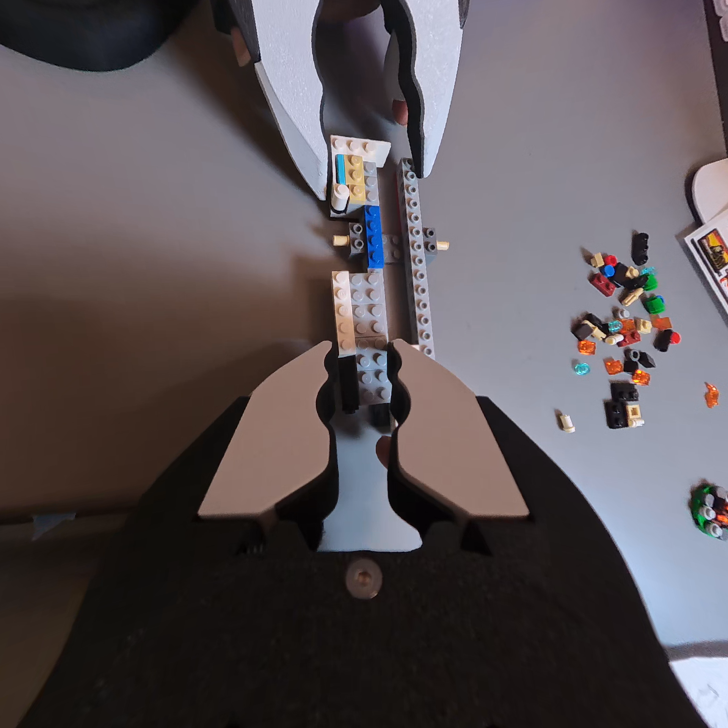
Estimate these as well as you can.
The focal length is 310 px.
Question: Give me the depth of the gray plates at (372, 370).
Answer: approx. 14.4 cm

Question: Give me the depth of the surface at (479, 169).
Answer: approx. 19.4 cm

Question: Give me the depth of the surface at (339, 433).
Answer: approx. 15.5 cm

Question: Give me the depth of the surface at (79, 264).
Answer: approx. 13.9 cm

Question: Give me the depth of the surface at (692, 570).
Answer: approx. 19.4 cm

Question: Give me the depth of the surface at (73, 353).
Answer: approx. 13.4 cm

